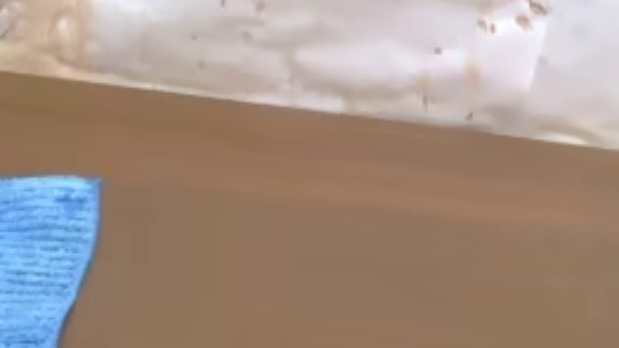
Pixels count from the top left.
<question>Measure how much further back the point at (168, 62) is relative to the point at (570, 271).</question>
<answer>12.4 cm</answer>
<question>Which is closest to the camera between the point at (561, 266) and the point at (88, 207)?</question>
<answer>the point at (88, 207)</answer>
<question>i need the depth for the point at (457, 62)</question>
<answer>63.1 cm</answer>
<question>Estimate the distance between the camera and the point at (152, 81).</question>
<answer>61.4 cm</answer>
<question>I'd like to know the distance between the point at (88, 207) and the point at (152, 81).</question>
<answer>21.1 cm</answer>
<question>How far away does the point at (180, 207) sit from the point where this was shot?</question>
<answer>46.6 cm</answer>
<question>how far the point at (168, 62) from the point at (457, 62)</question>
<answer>23.2 cm</answer>
